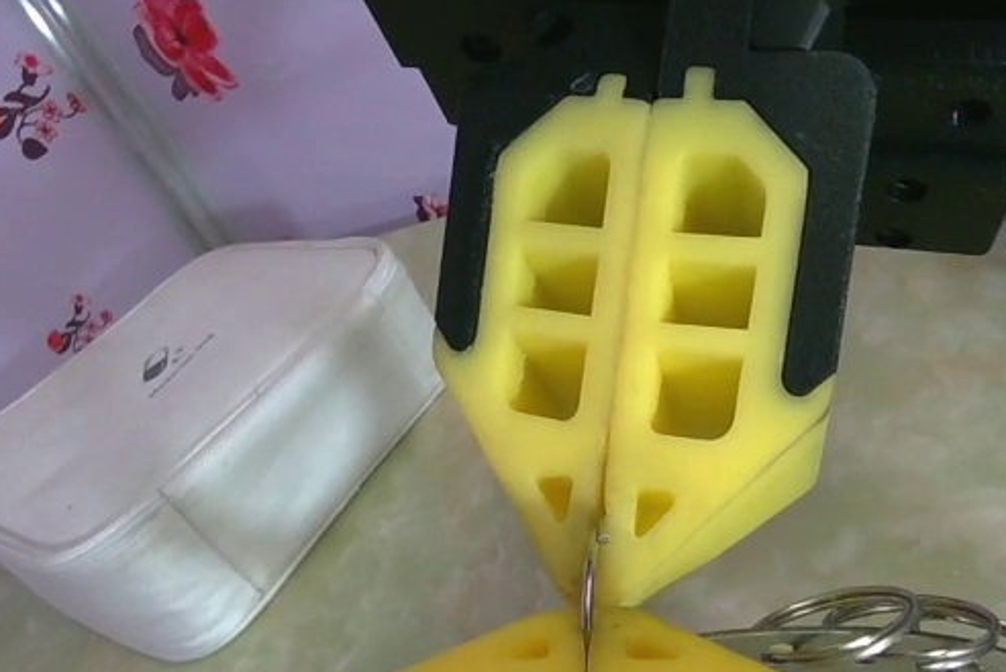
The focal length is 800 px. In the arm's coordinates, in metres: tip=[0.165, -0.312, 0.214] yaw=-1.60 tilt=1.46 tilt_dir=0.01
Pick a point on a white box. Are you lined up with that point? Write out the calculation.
White box: at (162, 478)
Spot straight below the gripper: (586, 601)
Gap right in the image ≈ -0.258 m
Gap up in the image ≈ 0.208 m
Image right, in the arm's axes = (cos(yaw), sin(yaw)) = (cos(-1.60), sin(-1.60)) = (-0.029, -1.000)
Image up, in the arm's axes = (-sin(yaw), cos(yaw)) = (1.000, -0.029)
Move = gap right × image right + gap up × image up = -0.258 × (-0.029, -1.000) + 0.208 × (1.000, -0.029) = (0.215, 0.252) m
New position = tip + move = (0.165, -0.312) + (0.215, 0.252) = (0.380, -0.060) m
Distance to move = √(0.215² + 0.252²) = 0.331 m
Lined up (within 0.02 m)? 0.331 ≥ 0.02, so no
